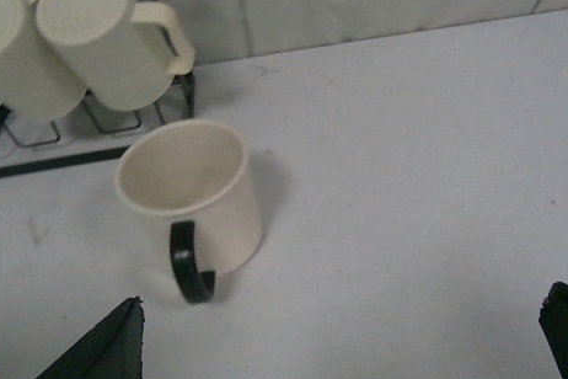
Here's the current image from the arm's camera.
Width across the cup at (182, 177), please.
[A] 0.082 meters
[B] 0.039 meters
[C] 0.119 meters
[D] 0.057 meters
A
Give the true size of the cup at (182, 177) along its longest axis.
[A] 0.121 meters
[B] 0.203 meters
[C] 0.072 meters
A
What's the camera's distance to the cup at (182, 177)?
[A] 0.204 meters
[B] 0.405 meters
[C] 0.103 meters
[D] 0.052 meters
B
